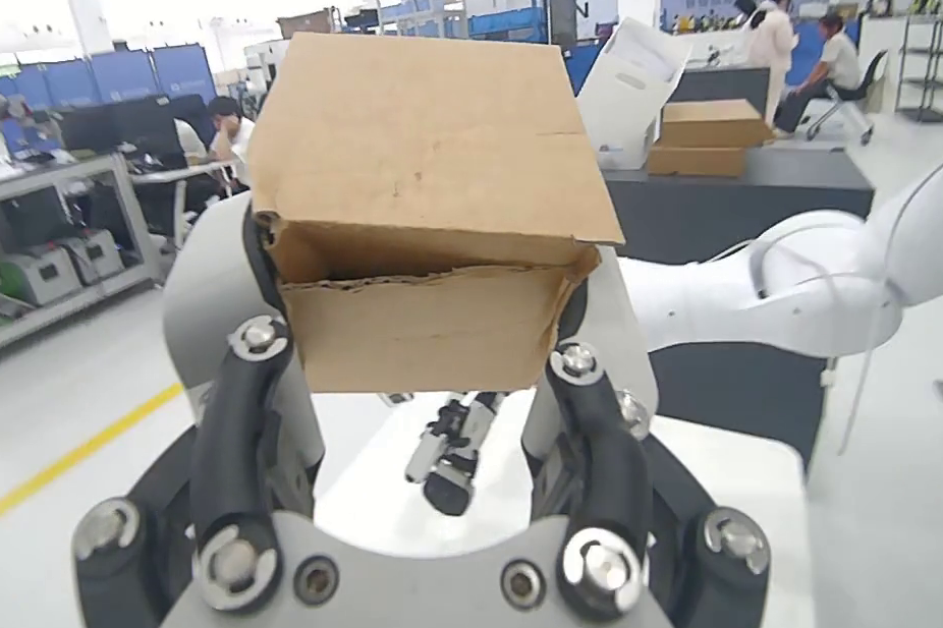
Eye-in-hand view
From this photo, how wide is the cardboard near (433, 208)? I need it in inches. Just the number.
3.0
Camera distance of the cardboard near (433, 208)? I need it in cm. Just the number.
10.2
